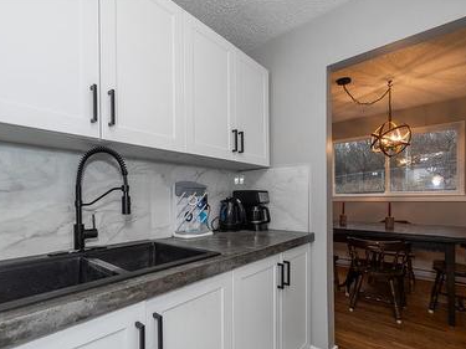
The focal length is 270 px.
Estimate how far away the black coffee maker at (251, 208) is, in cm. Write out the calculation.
Edges: (251, 189), (251, 230)
Physical span ≈ 30.3 cm
Span in pixels = 230 − 189 = 41 px
Depth = focal length × physical span / span in pixels = 270 × 30.3 / 41 = 199.5 cm
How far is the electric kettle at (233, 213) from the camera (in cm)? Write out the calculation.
Edges: (232, 196), (232, 231)
Physical span ≈ 25.7 cm
Span in pixels = 231 − 196 = 35 px
Depth = focal length × physical span / span in pixels = 270 × 25.7 / 35 = 198.3 cm
